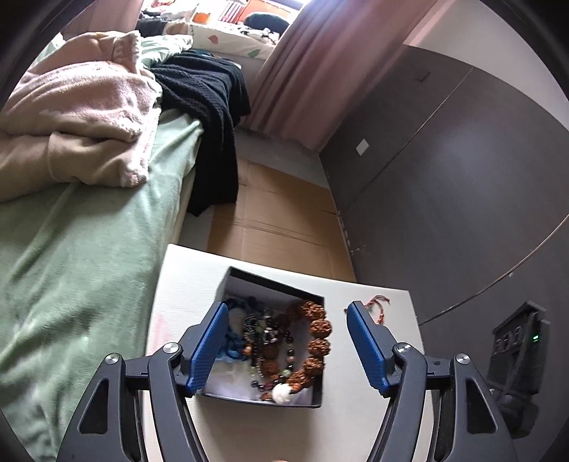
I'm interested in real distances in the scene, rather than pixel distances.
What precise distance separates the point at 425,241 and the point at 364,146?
71.3 centimetres

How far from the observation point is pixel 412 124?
2.691ft

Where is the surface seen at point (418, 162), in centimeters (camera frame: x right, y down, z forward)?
(57.9, -37.5, 78.7)

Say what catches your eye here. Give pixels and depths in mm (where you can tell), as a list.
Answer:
- black box [274,282]: 211 mm
- pink blanket [81,106]
- white table [185,284]: 217 mm
- green sheet [81,248]
- dark wall [444,177]: 658 mm
- black knit [209,106]: 438 mm

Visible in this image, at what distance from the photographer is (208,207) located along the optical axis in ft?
2.791

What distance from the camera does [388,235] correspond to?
0.891 meters

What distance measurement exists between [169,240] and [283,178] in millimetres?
1009

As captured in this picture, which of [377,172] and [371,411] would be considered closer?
[371,411]

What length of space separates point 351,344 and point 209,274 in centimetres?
20.9

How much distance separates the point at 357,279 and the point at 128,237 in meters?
0.974

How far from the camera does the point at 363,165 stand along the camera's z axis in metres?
1.126

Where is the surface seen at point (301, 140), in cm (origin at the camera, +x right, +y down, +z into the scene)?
(10.8, -77.7, 145.5)

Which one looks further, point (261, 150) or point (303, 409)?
point (261, 150)

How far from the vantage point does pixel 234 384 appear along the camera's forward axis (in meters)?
0.176

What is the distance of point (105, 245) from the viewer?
187 millimetres

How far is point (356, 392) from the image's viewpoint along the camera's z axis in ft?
0.764

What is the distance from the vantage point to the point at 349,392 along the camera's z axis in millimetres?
229

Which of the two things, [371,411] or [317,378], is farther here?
[371,411]
